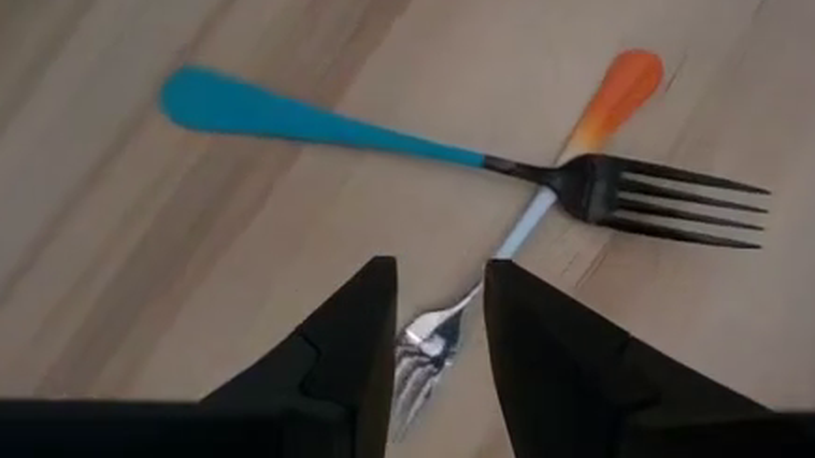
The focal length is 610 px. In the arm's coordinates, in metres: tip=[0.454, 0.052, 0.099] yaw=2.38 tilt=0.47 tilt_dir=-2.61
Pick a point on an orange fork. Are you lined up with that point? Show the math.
Orange fork: pixel (541, 204)
Spot straight below the gripper: (386, 272)
Offset right in the picture ≈ 0.056 m
Offset up in the picture ≈ 0.024 m
Picture right, in the arm's axes = (cos(yaw), sin(yaw)) = (cos(2.38), sin(2.38)) = (-0.724, 0.690)
Picture up, in the arm's axes = (-sin(yaw), cos(yaw)) = (-0.690, -0.724)
Move = offset right * picture right + offset up * picture up = 0.056 * (-0.724, 0.690) + 0.024 * (-0.690, -0.724) = (-0.057, 0.021) m
New position = tip + move = (0.454, 0.052) + (-0.057, 0.021) = (0.397, 0.073) m
Distance to move = sqrt((-0.057)^2 + 0.021^2) = 0.061 m
Lined up (within 0.02 m)? 0.061 >= 0.02, so no
